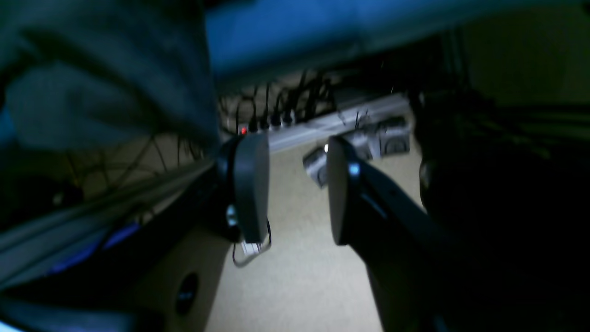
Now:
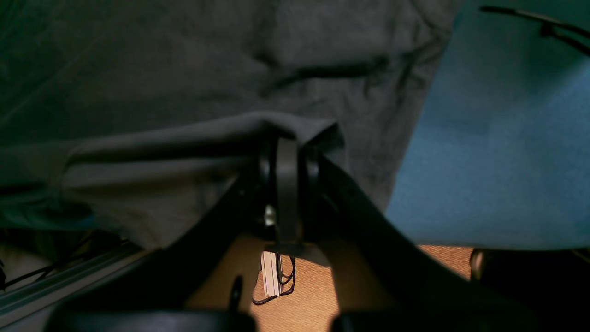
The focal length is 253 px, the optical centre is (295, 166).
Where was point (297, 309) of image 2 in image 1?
[278, 259]
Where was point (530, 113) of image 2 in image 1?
out of view
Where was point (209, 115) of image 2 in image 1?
out of view
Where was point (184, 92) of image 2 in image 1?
out of view
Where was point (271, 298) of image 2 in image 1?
[252, 254]
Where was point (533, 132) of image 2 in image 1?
out of view
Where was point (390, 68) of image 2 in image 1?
out of view
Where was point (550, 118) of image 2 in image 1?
out of view
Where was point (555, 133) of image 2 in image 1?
out of view
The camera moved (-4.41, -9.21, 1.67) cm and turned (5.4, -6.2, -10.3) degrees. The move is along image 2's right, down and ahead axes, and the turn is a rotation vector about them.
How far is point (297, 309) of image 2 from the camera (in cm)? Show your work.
Same point in image 1: (278, 259)
Lens distortion: small
Corrected for the turn = (278, 259) rotated by (-5.4, 6.2, 10.3) degrees = (286, 284)
Disparity in y = 284 - 309 = -25 px
Pixels from centre = 284 - 166 = 118 px
Depth = (focal length * move down - pixels from centre * move ahead) / disparity = (253 * (-9.21) - 118 * 1.67) / (-25) = (-2330.13 - 197.06) / (-25) = -2527.19 / (-25) = 101.1 cm
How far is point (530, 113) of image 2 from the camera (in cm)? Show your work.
Same point in image 1: out of view, so can't triangulate
Depth: about 13.6 cm
